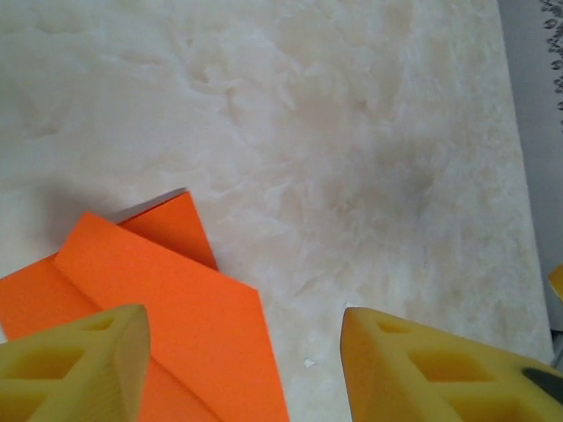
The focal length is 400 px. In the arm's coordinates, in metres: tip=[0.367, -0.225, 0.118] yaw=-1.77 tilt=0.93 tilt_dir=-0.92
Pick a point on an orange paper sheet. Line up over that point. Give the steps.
Orange paper sheet: pixel (213, 371)
Where the gripper would land: (95, 296)
Error right in the image ≈ 0.057 m
Error up in the image ≈ -0.036 m
Image right, in the arm's axes = (cos(yaw), sin(yaw)) = (cos(-1.77), sin(-1.77)) = (-0.198, -0.980)
Image up, in the arm's axes = (-sin(yaw), cos(yaw)) = (0.980, -0.198)
Move = error right * image right + error up * image up = 0.057 * (-0.198, -0.980) + (-0.036) * (0.980, -0.198) = (-0.047, -0.049) m
Goal = tip + move = (0.367, -0.225) + (-0.047, -0.049) = (0.320, -0.274) m
Distance to move = sqrt((-0.047)^2 + (-0.049)^2) = 0.068 m
Lined up already (within 0.02 m)? 0.068 >= 0.02, so no
